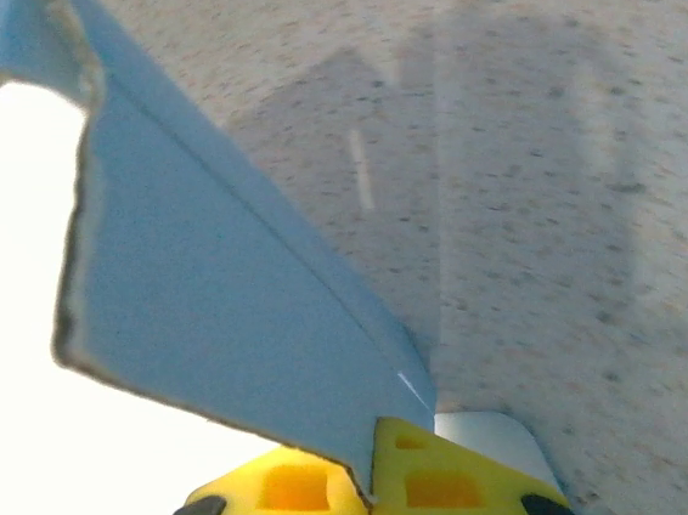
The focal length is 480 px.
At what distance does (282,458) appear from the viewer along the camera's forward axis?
0.239ft

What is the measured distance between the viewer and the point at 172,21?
279 millimetres

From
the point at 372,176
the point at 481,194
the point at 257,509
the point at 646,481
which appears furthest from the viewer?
the point at 372,176

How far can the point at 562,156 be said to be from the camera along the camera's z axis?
0.16 meters

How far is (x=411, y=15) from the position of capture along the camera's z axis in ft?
0.70

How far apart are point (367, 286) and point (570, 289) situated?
68 millimetres

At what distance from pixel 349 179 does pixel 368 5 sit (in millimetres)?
93

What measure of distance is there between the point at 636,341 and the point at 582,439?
0.03m

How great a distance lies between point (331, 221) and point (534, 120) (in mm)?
84

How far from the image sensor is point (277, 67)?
23.2cm

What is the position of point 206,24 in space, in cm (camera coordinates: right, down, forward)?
(-7.6, -12.8, 26.6)

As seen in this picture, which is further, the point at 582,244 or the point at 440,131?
the point at 440,131

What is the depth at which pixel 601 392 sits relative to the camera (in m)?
0.13

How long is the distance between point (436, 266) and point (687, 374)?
80mm

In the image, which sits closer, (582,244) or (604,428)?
(604,428)

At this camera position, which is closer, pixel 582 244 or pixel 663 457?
pixel 663 457

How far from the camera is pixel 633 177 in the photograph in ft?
0.49

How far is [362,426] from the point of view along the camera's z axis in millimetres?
79

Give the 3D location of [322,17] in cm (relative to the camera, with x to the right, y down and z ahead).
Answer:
(-1.0, -11.6, 23.3)

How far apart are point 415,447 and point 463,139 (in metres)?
0.13

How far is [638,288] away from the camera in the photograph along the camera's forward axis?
139 mm

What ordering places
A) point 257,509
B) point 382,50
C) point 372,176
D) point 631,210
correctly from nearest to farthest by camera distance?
point 257,509 → point 631,210 → point 372,176 → point 382,50

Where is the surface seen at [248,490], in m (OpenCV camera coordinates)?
(-0.013, 0.032, 0.065)
